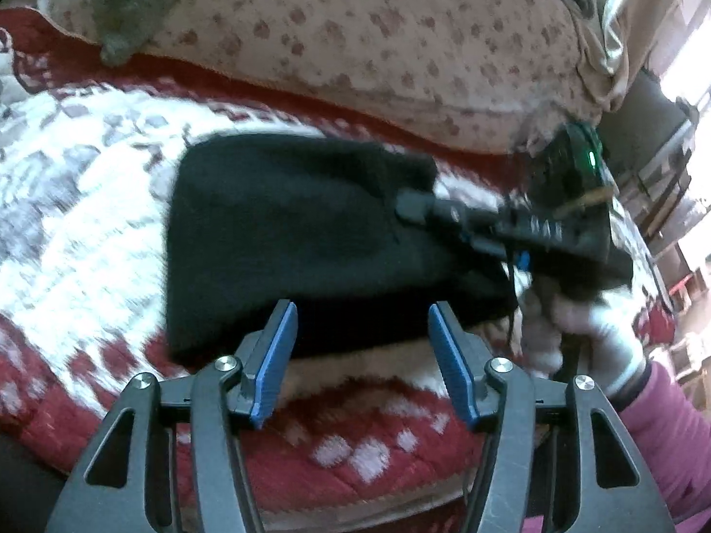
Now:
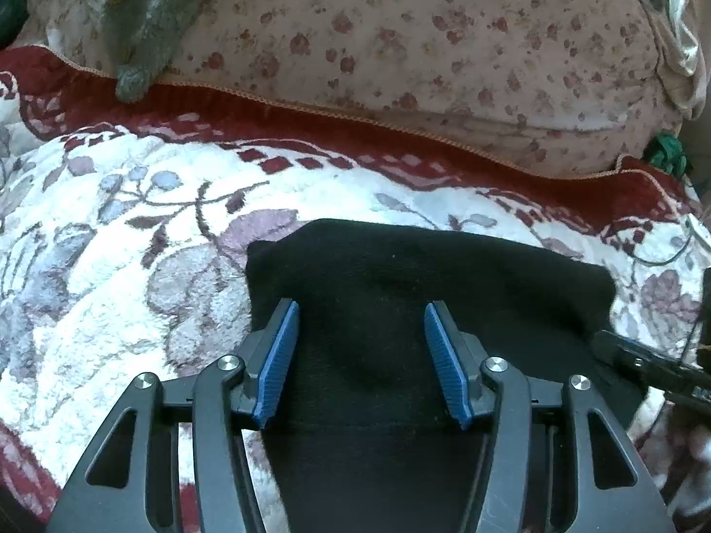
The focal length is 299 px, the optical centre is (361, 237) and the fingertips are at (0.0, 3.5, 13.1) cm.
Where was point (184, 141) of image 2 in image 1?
[165, 96]
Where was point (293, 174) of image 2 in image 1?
[253, 125]
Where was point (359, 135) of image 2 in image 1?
[301, 103]
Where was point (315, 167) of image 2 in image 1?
[269, 121]
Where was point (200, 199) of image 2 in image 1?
[185, 134]
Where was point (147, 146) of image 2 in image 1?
[137, 97]
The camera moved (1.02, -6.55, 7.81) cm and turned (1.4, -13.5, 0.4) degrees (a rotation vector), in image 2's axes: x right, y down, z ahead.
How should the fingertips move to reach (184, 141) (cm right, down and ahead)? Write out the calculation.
Same point in image 1: (165, 96)
Lens distortion: too large to triangulate
Estimated depth ≈ 24.7 cm
Right of the camera ≈ -17.6 cm
Down from the camera ≈ -9.4 cm
Offset = (right, down, depth) − fingertips = (-17.6, -9.4, 24.7) − (0.0, 3.5, 13.1) = (-17.6, -12.9, 11.6) cm
Would closing now pinch that exact spot? no
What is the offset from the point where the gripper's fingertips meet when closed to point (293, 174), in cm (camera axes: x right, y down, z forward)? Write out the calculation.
Same point in image 1: (253, 125)
Lens distortion: too large to triangulate
Estimated depth ≈ 25.1 cm
Right of the camera ≈ -5.9 cm
Down from the camera ≈ -5.4 cm
Offset = (right, down, depth) − fingertips = (-5.9, -5.4, 25.1) − (0.0, 3.5, 13.1) = (-5.9, -8.9, 12.0) cm
Would closing now pinch that exact spot? no
